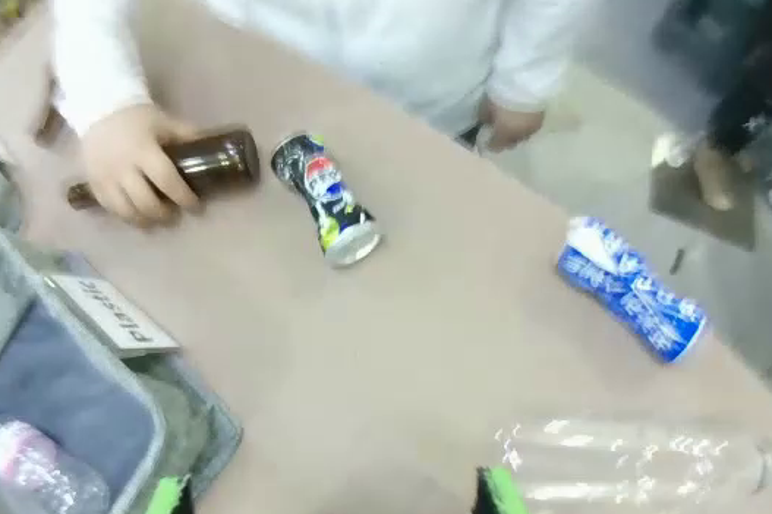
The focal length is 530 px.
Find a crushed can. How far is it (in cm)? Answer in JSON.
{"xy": [324, 196], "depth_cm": 40.4}
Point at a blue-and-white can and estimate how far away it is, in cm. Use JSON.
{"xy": [632, 305], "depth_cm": 34.9}
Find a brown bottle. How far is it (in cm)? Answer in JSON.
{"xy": [214, 160], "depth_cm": 43.5}
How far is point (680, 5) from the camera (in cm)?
121.0
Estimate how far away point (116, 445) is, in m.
0.431
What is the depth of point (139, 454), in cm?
42.4
